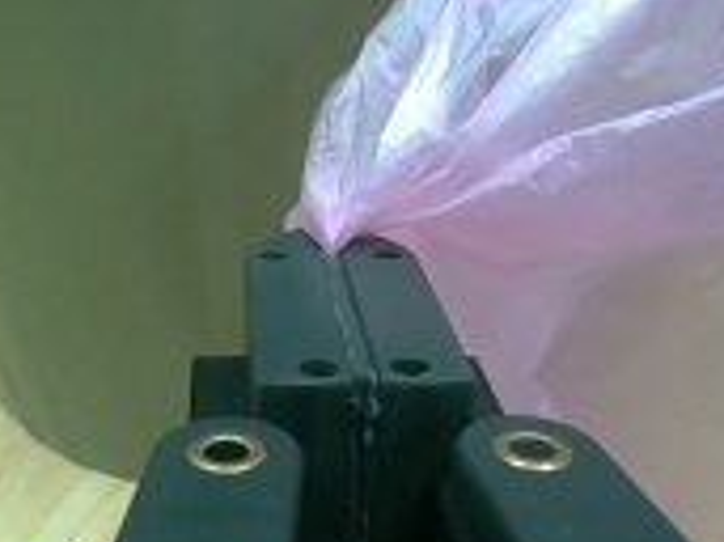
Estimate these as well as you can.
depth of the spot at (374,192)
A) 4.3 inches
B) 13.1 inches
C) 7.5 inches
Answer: A
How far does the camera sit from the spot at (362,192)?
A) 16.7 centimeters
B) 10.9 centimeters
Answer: B
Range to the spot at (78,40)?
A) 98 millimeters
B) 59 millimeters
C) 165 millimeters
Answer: C
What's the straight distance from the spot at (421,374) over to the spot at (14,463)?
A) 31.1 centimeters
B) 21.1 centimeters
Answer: B
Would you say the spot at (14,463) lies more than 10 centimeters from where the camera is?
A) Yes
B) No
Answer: A
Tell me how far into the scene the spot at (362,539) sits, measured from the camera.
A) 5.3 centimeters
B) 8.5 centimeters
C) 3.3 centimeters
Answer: B
